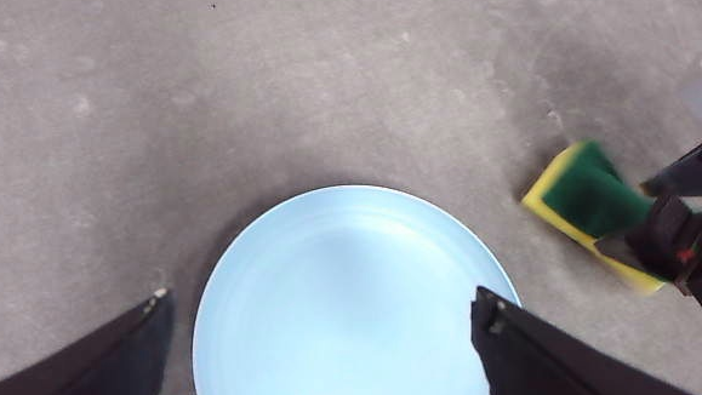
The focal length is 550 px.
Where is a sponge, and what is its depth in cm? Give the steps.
Location: (578, 194)
Edge pixels: (587, 249), (631, 191)
Apparent size = sqrt((631 - 587)^2 + (249 - 191)^2) = 73 px
True size: about 5.0 cm
Distance from the camera = focal length * true size / apparent size = 550 * 5.0 / 73 = 37.7 cm
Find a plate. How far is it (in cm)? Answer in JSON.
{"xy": [340, 373], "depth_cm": 33.7}
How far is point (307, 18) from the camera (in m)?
0.45
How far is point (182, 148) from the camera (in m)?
0.39
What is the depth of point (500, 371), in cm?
11.5
